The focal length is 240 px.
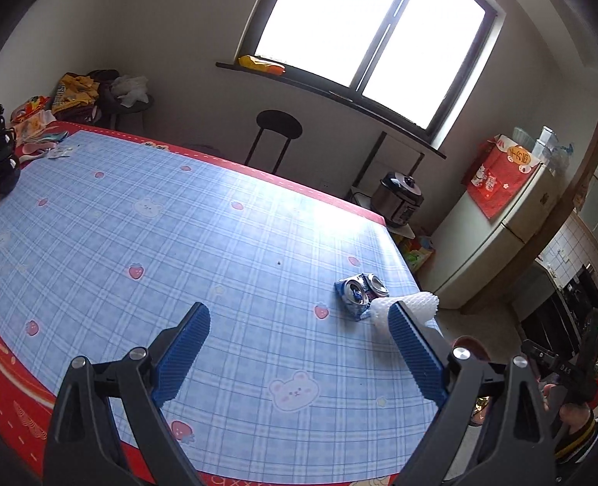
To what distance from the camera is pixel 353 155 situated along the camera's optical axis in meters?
1.412

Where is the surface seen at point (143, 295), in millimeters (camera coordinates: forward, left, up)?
(277, 219, -74)

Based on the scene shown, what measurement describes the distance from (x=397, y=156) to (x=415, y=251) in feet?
2.213

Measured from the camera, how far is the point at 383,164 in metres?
1.461

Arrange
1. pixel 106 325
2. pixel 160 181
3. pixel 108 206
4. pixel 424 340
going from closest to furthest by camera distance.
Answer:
1. pixel 424 340
2. pixel 106 325
3. pixel 108 206
4. pixel 160 181

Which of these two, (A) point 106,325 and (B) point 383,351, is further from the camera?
(B) point 383,351

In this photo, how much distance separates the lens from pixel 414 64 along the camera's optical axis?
3.554 feet

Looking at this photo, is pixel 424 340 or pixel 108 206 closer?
pixel 424 340

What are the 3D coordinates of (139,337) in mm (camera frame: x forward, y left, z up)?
(236, 204, -121)

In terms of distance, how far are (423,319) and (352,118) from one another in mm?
1238

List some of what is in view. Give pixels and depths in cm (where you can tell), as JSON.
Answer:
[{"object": "white foam net sleeve", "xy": [413, 305]}, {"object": "crushed blue drink can", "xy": [355, 292], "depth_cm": 38.8}, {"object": "black stool", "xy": [279, 126], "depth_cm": 108.4}, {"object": "dark bottle", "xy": [2, 174]}]

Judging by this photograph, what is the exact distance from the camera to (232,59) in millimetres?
940

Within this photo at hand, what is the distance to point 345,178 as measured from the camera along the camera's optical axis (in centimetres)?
153.3

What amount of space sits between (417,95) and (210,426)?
1.858 metres

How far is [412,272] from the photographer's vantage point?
1.707 m

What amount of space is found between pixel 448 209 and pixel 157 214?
2017 millimetres

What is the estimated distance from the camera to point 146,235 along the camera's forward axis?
347 millimetres

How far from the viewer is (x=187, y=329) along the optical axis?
8.7 cm
